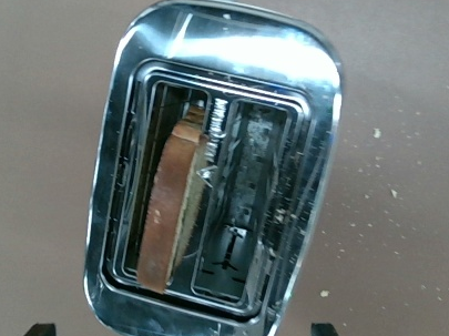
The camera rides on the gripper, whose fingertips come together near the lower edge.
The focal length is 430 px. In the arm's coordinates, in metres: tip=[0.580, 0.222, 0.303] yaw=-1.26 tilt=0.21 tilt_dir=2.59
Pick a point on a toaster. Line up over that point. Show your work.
Toaster: pixel (214, 194)
Where the gripper would land: (232, 206)
Error right in the image ~ -0.010 m
Error up in the image ~ 0.014 m
Image right, in the arm's axes = (cos(yaw), sin(yaw)) = (cos(-1.26), sin(-1.26)) = (0.306, -0.952)
Image up, in the arm's axes = (-sin(yaw), cos(yaw)) = (0.952, 0.306)
Move = error right * image right + error up * image up = -0.010 * (0.306, -0.952) + 0.014 * (0.952, 0.306) = (0.010, 0.014) m
Goal = tip + move = (0.580, 0.222) + (0.010, 0.014) = (0.590, 0.236) m
Length of the move = sqrt(0.010**2 + 0.014**2) = 0.017 m
Lined up before the move (within 0.02 m)? 0.017 < 0.02, so yes
